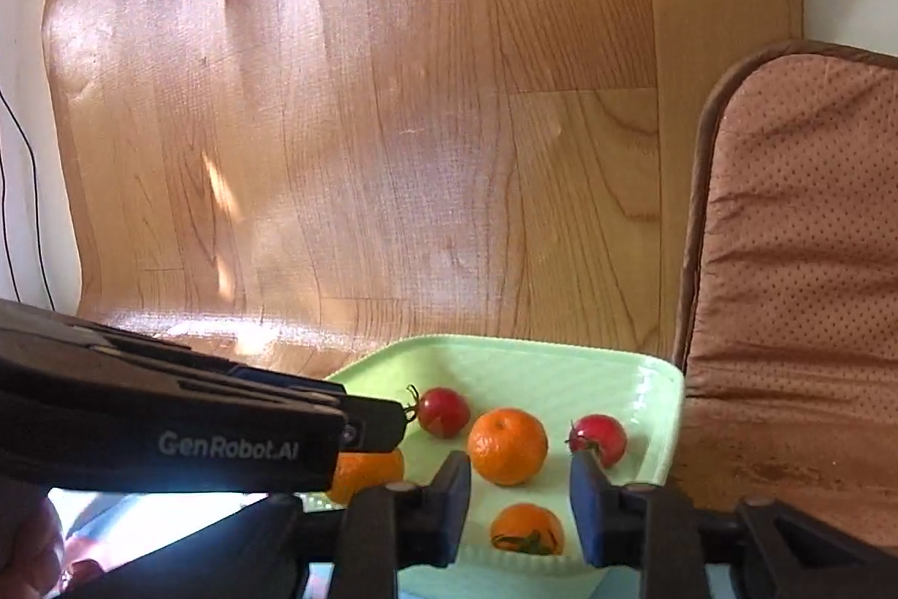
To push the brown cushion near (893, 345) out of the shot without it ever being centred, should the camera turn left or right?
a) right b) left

b) left

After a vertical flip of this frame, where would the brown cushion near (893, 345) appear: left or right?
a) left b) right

b) right

